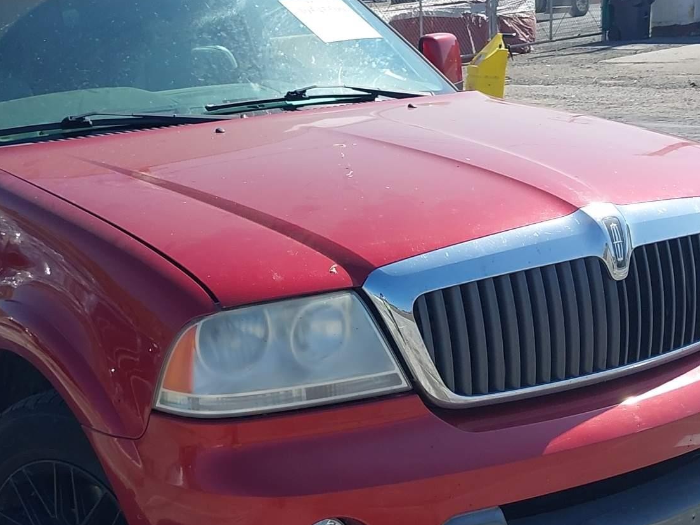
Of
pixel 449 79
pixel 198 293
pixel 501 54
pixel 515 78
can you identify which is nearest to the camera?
pixel 198 293

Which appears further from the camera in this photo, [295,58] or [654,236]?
[295,58]

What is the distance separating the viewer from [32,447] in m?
3.06

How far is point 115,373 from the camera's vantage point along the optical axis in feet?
9.08

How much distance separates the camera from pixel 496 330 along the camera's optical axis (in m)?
2.81

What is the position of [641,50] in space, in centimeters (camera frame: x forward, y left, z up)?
(2392, -519, 378)

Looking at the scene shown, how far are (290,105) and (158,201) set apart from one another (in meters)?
1.15

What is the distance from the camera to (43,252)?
3.06m

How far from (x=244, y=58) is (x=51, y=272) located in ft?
4.91

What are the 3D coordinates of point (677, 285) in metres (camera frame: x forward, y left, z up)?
(3.15, -0.77, -0.06)

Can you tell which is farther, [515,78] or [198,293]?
[515,78]

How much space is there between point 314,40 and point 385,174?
4.64 feet

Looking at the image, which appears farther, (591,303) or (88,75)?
(88,75)

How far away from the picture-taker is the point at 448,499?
8.74 ft

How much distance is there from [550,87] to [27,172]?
16.6m

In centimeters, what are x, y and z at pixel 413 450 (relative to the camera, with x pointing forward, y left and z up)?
(266, -13, -39)

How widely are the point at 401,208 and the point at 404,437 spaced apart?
1.90 feet

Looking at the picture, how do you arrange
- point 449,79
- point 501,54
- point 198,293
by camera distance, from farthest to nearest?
1. point 501,54
2. point 449,79
3. point 198,293

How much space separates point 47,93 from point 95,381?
141 cm

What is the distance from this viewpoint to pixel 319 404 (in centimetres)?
268

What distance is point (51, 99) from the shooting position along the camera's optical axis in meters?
3.93

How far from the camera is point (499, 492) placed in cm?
272

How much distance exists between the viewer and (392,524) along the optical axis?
2629mm
